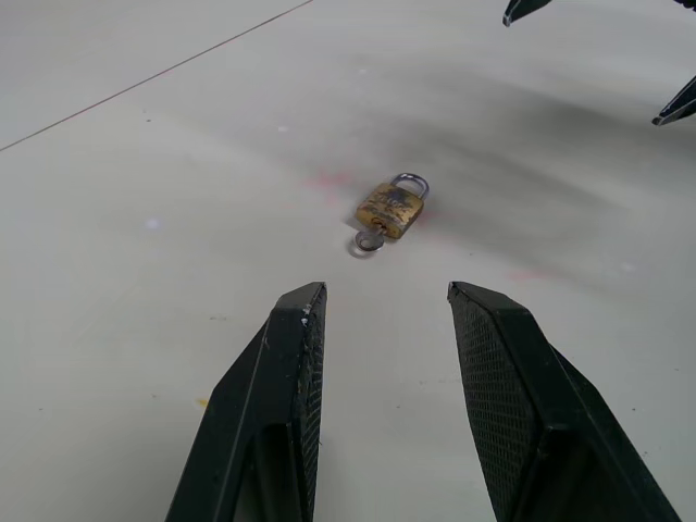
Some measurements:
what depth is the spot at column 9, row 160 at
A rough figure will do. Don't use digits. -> Two hundred two millimetres.
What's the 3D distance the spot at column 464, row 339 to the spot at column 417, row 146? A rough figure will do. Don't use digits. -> One hundred sixty-four millimetres.
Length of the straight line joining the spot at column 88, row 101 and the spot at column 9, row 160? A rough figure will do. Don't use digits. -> Fifty-nine millimetres.
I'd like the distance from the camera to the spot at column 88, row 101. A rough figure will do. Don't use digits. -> Two hundred forty millimetres.
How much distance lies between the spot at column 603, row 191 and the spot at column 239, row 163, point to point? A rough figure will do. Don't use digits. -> One hundred eighty-four millimetres.
